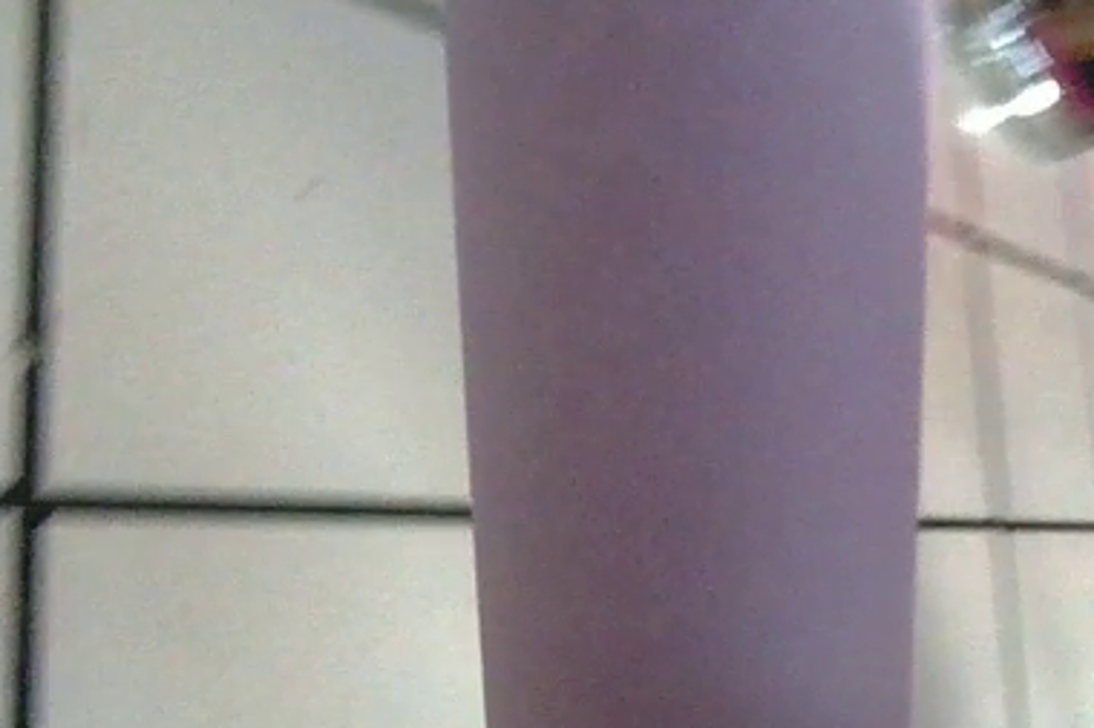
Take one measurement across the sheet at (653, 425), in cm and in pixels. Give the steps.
True size ≈ 2.1 cm
Endpoints: (467, 425), (916, 425)
Size in the image = 916 - 467 = 449 px
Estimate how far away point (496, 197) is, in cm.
4.8
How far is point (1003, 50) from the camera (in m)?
0.416
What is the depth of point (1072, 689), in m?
0.411
